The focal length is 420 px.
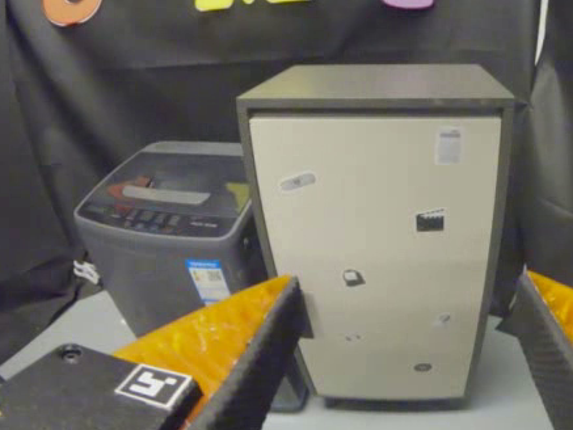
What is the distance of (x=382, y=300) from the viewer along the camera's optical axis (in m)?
0.674

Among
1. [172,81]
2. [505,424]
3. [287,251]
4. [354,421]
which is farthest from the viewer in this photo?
[172,81]

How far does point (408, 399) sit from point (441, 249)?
506mm

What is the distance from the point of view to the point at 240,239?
64.5 centimetres

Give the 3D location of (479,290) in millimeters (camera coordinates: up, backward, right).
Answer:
(-153, -629, 297)

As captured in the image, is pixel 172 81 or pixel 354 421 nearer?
pixel 354 421

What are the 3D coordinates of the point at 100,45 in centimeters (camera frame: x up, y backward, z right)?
(55.0, -116.6, -64.5)

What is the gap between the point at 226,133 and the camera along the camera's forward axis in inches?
49.07

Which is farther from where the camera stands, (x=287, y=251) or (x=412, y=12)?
(x=412, y=12)

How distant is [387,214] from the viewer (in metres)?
0.578

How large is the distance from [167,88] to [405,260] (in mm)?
943

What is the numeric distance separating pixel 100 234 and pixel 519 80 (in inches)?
41.67

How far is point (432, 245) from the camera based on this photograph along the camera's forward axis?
1.950 feet

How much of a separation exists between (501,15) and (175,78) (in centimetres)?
95.5

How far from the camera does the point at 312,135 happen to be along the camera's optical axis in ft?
1.750

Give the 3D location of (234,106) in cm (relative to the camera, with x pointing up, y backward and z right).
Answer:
(34.8, -119.7, -16.2)

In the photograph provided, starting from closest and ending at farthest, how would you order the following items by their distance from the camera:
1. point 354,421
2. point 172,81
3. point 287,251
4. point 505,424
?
1. point 287,251
2. point 505,424
3. point 354,421
4. point 172,81

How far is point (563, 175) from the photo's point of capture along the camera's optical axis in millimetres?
903

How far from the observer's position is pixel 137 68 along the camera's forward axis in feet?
3.897

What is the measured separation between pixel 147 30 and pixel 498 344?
1.454m

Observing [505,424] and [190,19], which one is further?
[190,19]

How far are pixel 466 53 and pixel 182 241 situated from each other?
0.886 meters

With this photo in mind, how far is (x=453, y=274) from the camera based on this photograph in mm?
619
